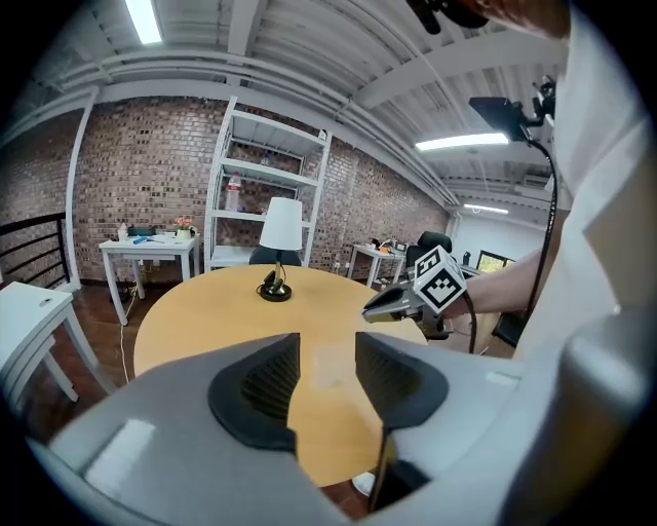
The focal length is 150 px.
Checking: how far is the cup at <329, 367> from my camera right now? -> 33.9 cm
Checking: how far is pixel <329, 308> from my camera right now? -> 60.3 cm
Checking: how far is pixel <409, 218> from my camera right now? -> 363.9 cm
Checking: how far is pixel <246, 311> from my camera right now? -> 47.7 cm
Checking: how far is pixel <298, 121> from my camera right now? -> 169.2 cm
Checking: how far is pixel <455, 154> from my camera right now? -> 229.9 cm
